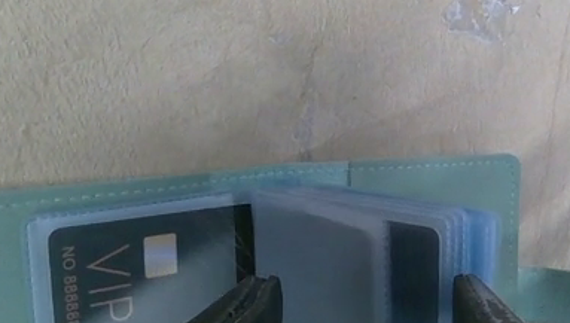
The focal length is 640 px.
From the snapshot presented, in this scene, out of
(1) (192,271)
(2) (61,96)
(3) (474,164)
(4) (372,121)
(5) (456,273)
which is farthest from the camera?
(3) (474,164)

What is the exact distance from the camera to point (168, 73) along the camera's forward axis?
0.172 meters

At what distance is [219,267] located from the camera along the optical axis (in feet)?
0.610

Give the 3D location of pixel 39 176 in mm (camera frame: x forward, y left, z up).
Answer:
(161, 56, -4)

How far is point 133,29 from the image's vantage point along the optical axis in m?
0.166

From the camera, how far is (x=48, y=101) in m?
0.160

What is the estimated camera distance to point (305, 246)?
6.34 inches

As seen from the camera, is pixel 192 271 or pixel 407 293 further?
pixel 192 271

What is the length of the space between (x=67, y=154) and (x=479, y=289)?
10.2cm

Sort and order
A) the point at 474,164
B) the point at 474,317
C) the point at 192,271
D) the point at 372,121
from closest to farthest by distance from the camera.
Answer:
the point at 474,317 < the point at 192,271 < the point at 372,121 < the point at 474,164

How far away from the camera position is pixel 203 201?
7.14 inches

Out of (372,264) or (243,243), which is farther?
(243,243)

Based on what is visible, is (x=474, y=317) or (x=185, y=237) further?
(x=185, y=237)

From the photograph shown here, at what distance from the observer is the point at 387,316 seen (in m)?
0.142

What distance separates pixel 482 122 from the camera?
0.757 ft

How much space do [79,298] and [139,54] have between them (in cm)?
6.3

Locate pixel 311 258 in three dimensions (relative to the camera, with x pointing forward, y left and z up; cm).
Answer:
(16.0, -0.7, -2.4)

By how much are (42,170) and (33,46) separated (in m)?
0.028

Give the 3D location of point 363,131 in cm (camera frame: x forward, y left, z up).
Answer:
(20.5, -2.6, 0.9)

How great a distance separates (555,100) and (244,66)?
0.458 ft

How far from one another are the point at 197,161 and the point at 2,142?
46 mm

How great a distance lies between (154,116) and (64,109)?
21mm

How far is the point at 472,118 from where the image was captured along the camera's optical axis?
22.8 centimetres
